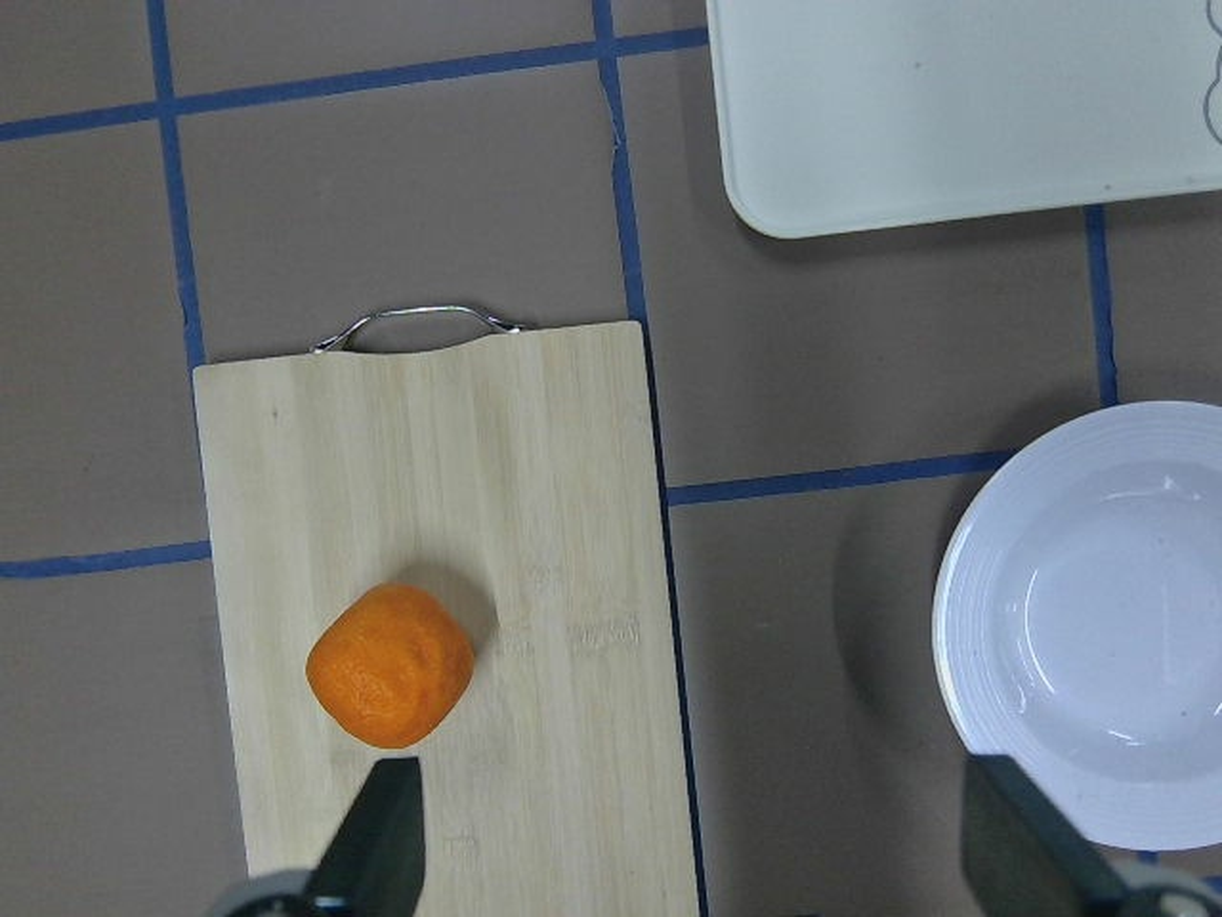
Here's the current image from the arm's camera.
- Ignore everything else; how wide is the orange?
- Approximately 7.1 centimetres.
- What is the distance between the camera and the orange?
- Approximately 41.1 centimetres.
